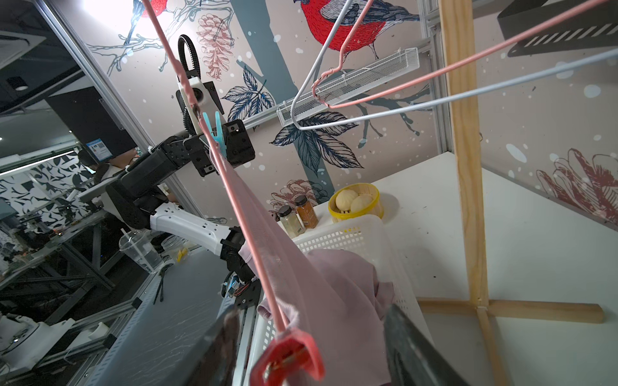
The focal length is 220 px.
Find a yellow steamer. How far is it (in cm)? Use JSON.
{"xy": [355, 202], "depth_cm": 65.6}
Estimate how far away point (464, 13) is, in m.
0.203
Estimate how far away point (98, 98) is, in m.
0.786
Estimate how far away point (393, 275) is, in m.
0.381
